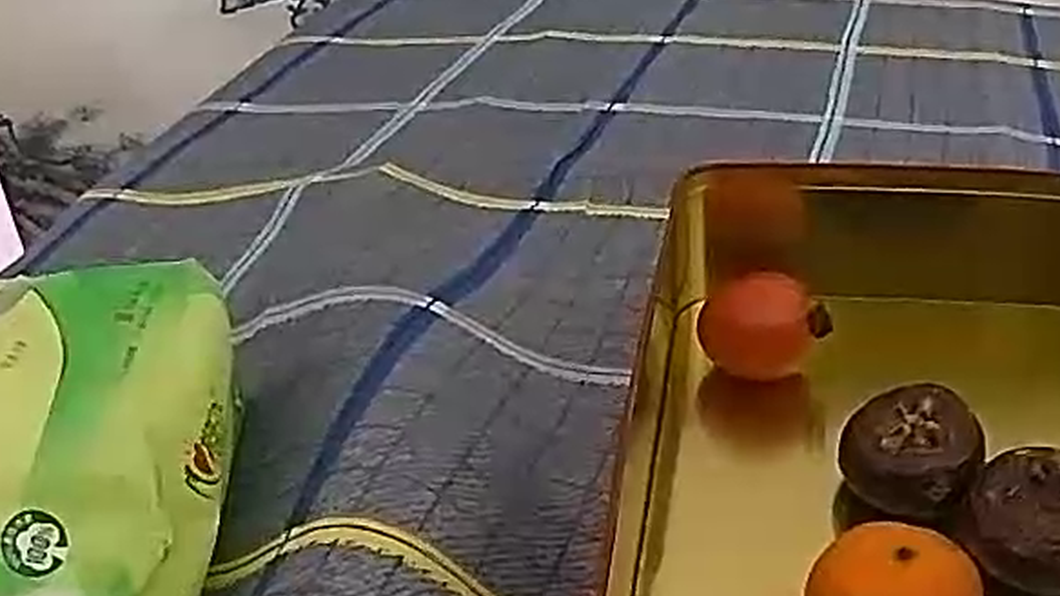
direction to move the small red tomato at column 757, row 326 to reach the green tissue pack, left or right: left
The way the green tissue pack must go, vertically in the frame, to land at the small red tomato at column 757, row 326 is up.
